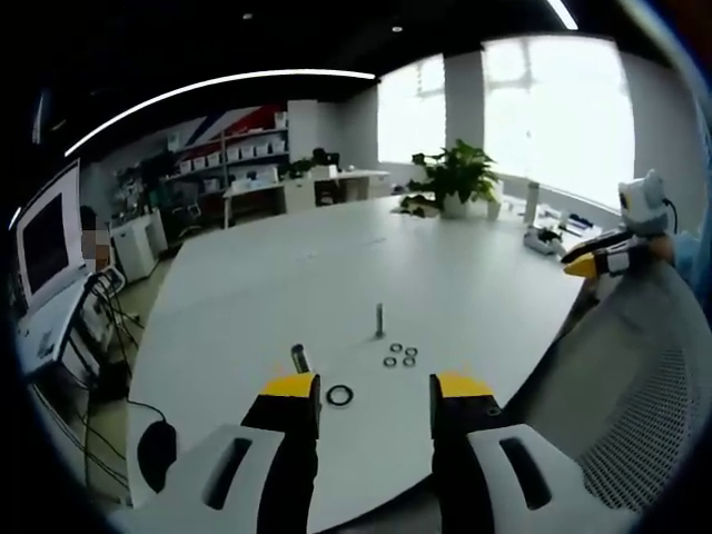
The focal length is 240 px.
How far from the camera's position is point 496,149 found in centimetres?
209.8

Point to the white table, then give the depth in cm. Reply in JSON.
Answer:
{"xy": [334, 278], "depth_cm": 54.2}

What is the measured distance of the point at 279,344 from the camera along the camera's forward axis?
1.162 ft

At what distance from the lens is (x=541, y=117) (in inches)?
59.44

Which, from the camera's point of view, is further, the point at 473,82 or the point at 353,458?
the point at 473,82

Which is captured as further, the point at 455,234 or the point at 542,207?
the point at 542,207

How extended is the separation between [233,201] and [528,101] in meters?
5.20

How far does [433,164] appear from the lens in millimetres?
1002

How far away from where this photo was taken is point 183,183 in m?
3.59

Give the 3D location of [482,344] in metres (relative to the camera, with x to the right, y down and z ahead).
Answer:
(0.181, 0.120, 0.341)

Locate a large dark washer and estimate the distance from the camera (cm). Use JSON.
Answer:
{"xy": [339, 395], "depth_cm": 27.4}

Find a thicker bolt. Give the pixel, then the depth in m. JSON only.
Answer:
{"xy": [299, 358], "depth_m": 0.260}

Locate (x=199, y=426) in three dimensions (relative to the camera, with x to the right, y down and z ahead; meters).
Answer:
(-0.228, 0.207, 0.197)

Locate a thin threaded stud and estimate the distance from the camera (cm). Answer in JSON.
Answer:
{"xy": [379, 320], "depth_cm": 35.8}

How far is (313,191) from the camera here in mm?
2888

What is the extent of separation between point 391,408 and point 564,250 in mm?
754

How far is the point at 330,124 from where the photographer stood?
473.8cm

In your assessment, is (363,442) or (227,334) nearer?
(363,442)

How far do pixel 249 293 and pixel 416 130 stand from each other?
3571 mm

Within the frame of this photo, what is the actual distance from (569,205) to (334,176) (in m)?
2.87

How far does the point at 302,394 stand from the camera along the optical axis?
85 mm
